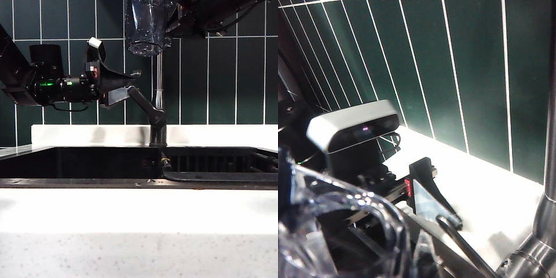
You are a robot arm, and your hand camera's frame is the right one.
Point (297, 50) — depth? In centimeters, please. Approximately 74.3 cm
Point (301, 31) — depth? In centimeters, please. Approximately 65.3 cm
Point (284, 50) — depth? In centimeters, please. Approximately 78.6 cm
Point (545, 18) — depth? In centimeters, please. Approximately 22.1 cm
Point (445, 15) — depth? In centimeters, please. Approximately 30.2 cm
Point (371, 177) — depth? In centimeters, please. Approximately 26.4 cm
